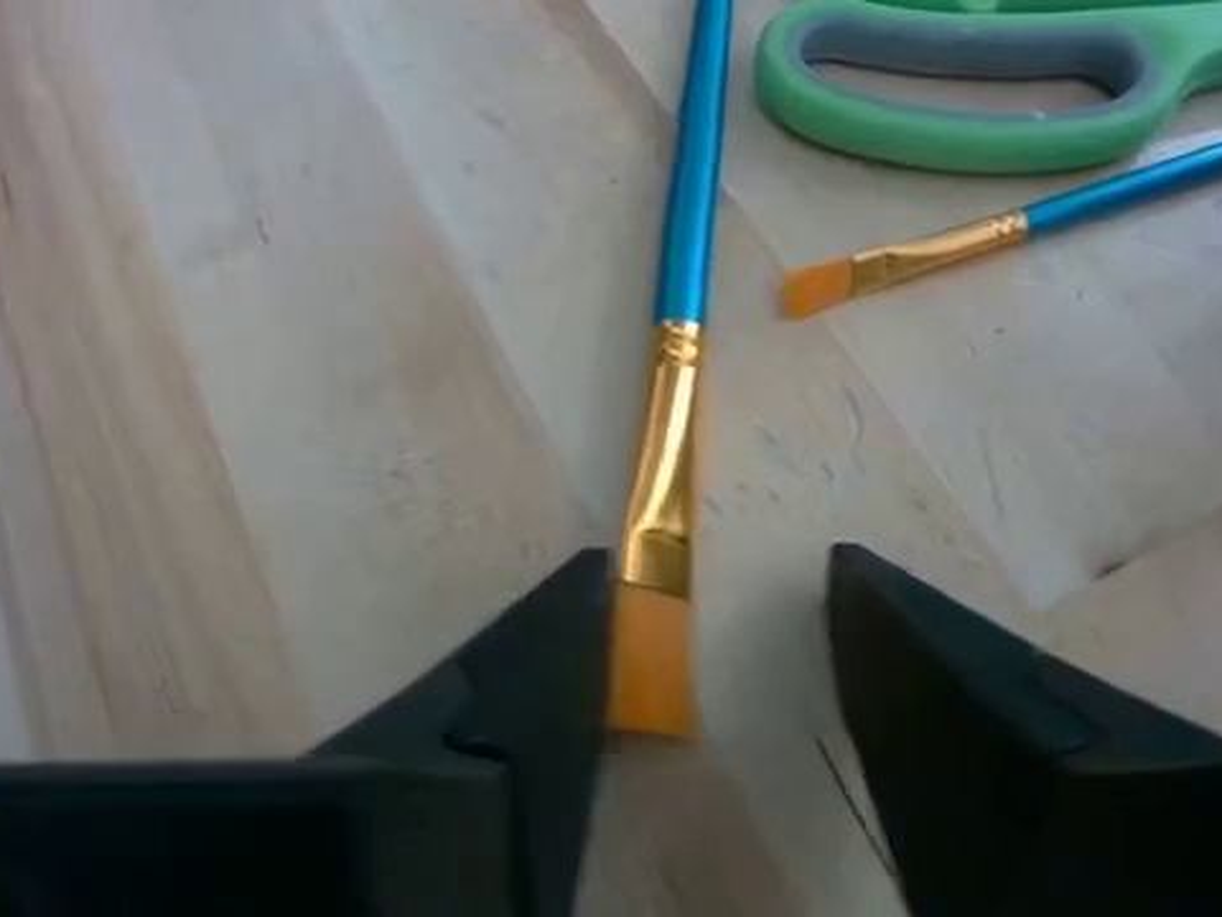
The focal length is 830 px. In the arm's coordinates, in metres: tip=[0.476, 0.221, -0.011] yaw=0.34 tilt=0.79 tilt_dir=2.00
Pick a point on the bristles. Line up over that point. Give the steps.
Bristles: pixel (650, 668)
Spot straight below the gripper: (738, 591)
Gap right in the image ≈ -0.010 m
Gap up in the image ≈ -0.011 m
Image right, in the arm's axes = (cos(yaw), sin(yaw)) = (cos(0.34), sin(0.34)) = (0.943, 0.333)
Image up, in the arm's axes = (-sin(yaw), cos(yaw)) = (-0.333, 0.943)
Move = gap right * image right + gap up * image up = -0.010 * (0.943, 0.333) + (-0.011) * (-0.333, 0.943) = (-0.006, -0.014) m
Target = tip + move = (0.476, 0.221) + (-0.006, -0.014) = (0.470, 0.207) m
Length of the move = sqrt((-0.006)^2 + (-0.014)^2) = 0.015 m
Lined up before the move (within 0.02 m)? 0.015 < 0.02, so yes
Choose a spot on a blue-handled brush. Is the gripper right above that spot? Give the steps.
Blue-handled brush: pixel (675, 230)
Spot straight below the gripper: (738, 591)
Gap right in the image ≈ -0.007 m
Gap up in the image ≈ 0.052 m
Image right, in the arm's axes = (cos(yaw), sin(yaw)) = (cos(0.34), sin(0.34)) = (0.943, 0.333)
Image up, in the arm's axes = (-sin(yaw), cos(yaw)) = (-0.333, 0.943)
Move = gap right * image right + gap up * image up = -0.007 * (0.943, 0.333) + 0.052 * (-0.333, 0.943) = (-0.024, 0.047) m
Target = tip + move = (0.476, 0.221) + (-0.024, 0.047) = (0.452, 0.268) m
Length of the move = sqrt((-0.024)^2 + 0.047^2) = 0.053 m
Lined up (within 0.02 m)? 0.053 >= 0.02, so no
